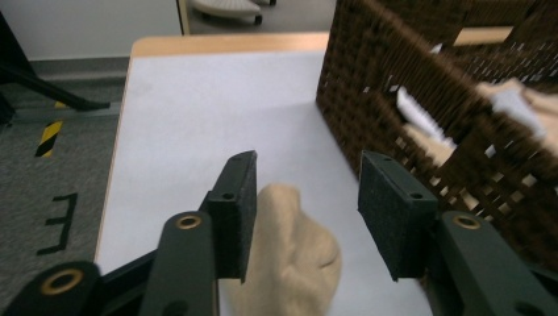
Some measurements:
the surface at (465,49) farther than the surface at (384,19) by: 12.9 centimetres
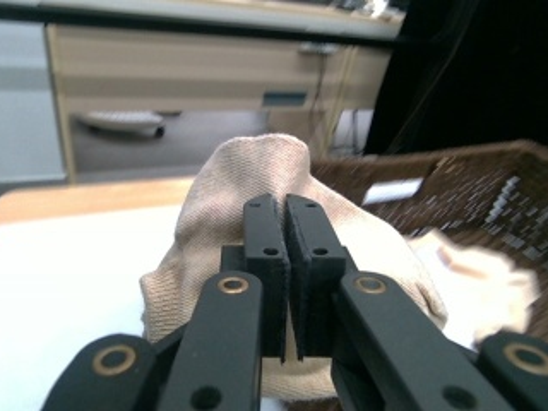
the surface at (439,232) farther than the surface at (120,256) by: 12.7 centimetres
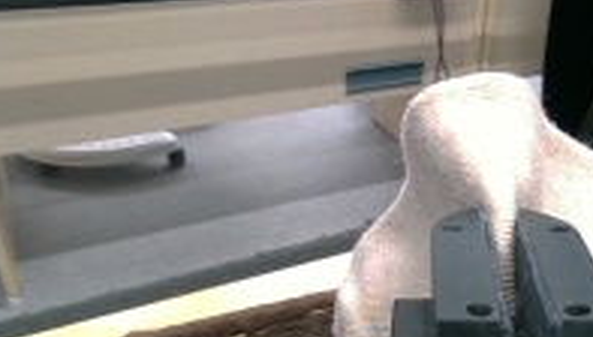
the surface at (266,130) farther than the surface at (570,314) by: 222.7 centimetres
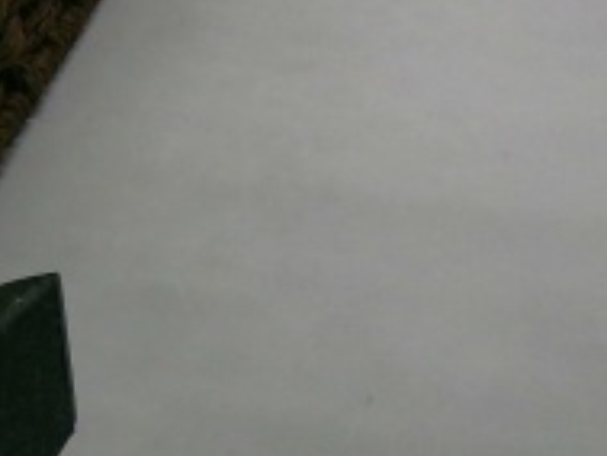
the surface at (387,191) farther than the surface at (358,435) by: 5.0 centimetres
